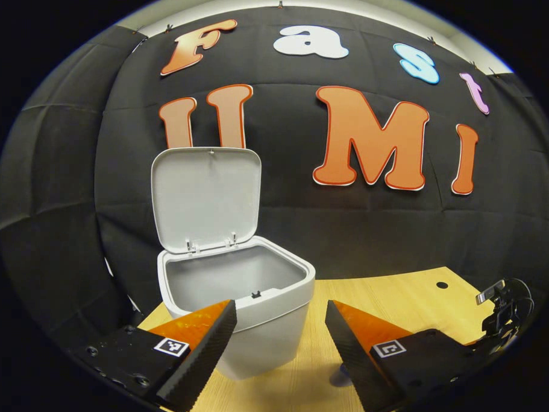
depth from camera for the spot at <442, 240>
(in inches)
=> The camera is 21.4 in from the spot at <442, 240>.
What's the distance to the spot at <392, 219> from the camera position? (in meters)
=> It's roughly 0.535 m from the lens.
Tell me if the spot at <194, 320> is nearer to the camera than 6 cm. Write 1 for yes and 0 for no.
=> 0
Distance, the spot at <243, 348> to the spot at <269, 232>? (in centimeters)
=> That's roughly 40.0 cm.
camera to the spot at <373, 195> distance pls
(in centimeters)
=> Close to 51.8 cm.
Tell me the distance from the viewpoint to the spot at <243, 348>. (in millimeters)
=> It's roughly 211 mm from the lens.
